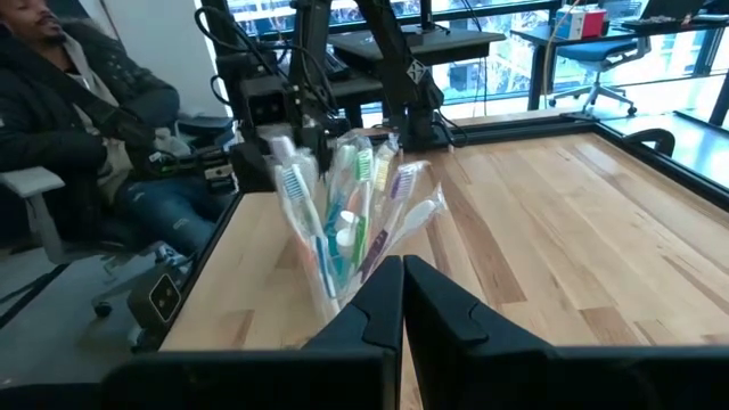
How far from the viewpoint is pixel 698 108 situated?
9.958ft

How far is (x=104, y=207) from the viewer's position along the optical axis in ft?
4.121

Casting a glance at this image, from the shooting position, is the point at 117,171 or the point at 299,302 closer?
the point at 299,302

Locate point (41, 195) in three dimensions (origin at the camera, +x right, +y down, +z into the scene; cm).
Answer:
(-108.2, -2.8, 119.0)

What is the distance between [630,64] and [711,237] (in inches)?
142.73

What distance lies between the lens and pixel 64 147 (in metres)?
1.125

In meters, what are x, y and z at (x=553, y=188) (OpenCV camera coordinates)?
(0.293, -0.025, 0.595)

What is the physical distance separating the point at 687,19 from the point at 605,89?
1007 mm

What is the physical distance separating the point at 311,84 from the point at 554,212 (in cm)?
39.5

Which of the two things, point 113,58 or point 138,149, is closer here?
point 138,149

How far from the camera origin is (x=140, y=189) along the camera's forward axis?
3.895 feet

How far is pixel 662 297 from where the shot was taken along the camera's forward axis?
382mm

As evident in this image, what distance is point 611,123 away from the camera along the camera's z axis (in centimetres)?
77.3

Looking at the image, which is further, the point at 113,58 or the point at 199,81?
the point at 199,81

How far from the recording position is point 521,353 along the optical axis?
40 millimetres

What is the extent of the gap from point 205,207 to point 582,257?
3.789 ft

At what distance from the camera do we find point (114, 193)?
1.237 metres

